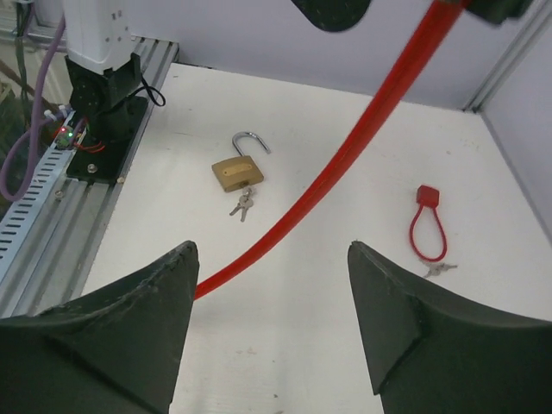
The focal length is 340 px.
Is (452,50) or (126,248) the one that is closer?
(126,248)

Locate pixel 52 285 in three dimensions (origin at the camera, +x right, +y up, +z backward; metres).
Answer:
(-0.265, -0.090, -0.390)

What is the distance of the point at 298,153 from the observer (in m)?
0.590

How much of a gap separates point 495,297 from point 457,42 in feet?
1.792

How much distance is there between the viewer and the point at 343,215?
525mm

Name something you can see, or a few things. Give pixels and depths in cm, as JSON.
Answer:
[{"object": "keys", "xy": [242, 204], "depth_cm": 50.0}, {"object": "brass padlock", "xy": [237, 171], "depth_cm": 51.8}]

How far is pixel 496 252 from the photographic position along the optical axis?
0.533 meters

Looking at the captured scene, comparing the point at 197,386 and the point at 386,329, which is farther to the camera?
the point at 197,386

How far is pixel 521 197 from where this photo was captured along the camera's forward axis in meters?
0.624

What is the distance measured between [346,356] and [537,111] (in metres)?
0.622

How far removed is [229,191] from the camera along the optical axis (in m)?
0.514

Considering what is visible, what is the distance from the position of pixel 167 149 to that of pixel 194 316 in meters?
0.280

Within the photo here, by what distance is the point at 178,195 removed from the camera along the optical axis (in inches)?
19.46

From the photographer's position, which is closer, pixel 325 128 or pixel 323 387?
pixel 323 387

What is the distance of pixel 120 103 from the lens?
485 millimetres

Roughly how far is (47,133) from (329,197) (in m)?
0.464

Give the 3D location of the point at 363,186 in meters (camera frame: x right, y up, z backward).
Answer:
(0.146, 0.038, -0.569)

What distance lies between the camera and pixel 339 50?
73.9 centimetres
